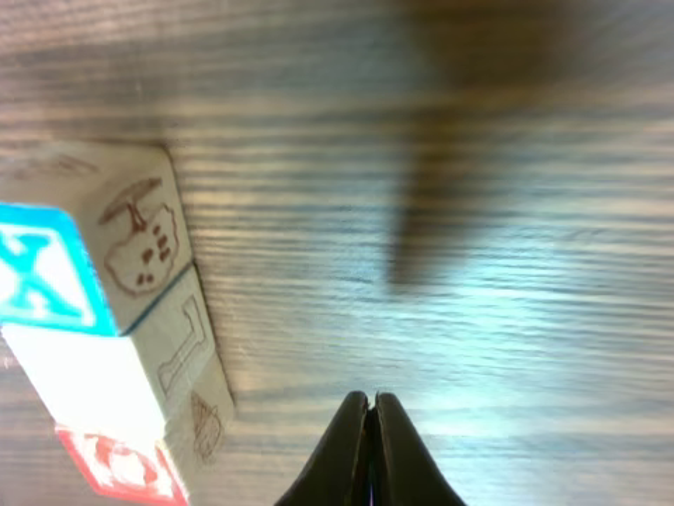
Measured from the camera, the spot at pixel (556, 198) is 0.087 metres away.
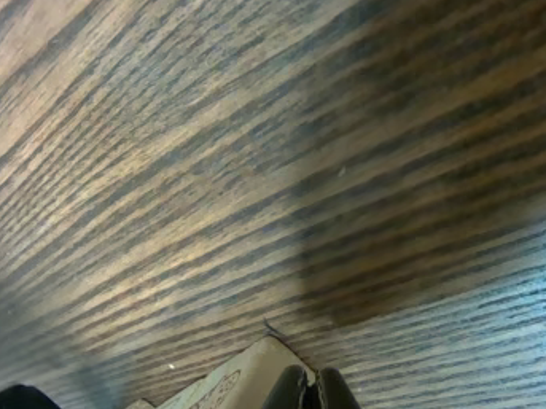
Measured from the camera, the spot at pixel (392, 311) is 0.097 metres away.
